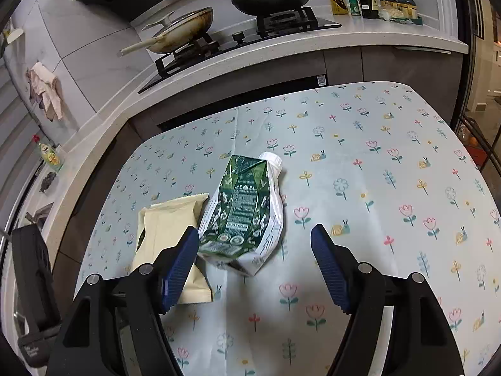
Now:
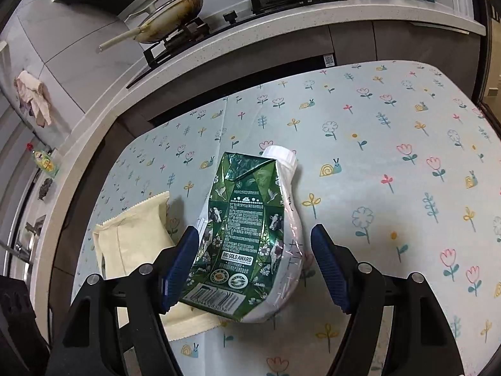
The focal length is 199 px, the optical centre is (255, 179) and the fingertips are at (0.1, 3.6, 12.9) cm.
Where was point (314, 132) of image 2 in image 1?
[307, 134]
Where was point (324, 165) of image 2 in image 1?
[314, 154]
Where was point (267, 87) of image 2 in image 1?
[271, 101]
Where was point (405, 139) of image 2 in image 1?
[373, 138]
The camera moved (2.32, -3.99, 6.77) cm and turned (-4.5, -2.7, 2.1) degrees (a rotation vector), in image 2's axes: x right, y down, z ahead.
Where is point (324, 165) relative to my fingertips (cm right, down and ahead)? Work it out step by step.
In image 1: (314, 154)
Lens distortion: small
Corrected for the turn = (314, 154) rotated by (4.5, 2.7, -2.1) degrees = (324, 135)
Disparity in y = 135 - 165 = -30 px
Pixels from centre = 135 - 179 = -44 px
Depth = (focal length * move down - pixels from centre * move ahead) / disparity = (199 * (-3.99) - (-44) * 6.77) / (-30) = (-794.01 - (-297.88)) / (-30) = -496.13 / (-30) = 16.5 cm
Right of the camera ≈ 6.0 cm
Down from the camera ≈ -1.2 cm
Offset = (right, down, depth) - fingertips = (6.0, -1.2, 16.5) - (0.1, 3.6, 12.9) = (5.9, -4.8, 3.6) cm
Is that point where the fingertips would close? no
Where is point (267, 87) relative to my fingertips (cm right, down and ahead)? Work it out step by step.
In image 1: (271, 101)
Lens distortion: small
Corrected for the turn = (271, 101) rotated by (4.5, 2.7, -2.1) degrees = (278, 81)
Disparity in x = 278 - 267 = 11 px
Pixels from centre = 278 - 255 = 23 px
Depth = (focal length * move right - pixels from centre * move ahead) / disparity = (199 * 2.32 - 23 * 6.77) / 11 = (461.68 - 155.71) / 11 = 305.97 / 11 = 27.8 cm
Right of the camera ≈ 1.9 cm
Down from the camera ≈ -14.0 cm
Offset = (right, down, depth) - fingertips = (1.9, -14.0, 27.8) - (0.1, 3.6, 12.9) = (1.8, -17.6, 14.9) cm
Is that point where the fingertips would close? no
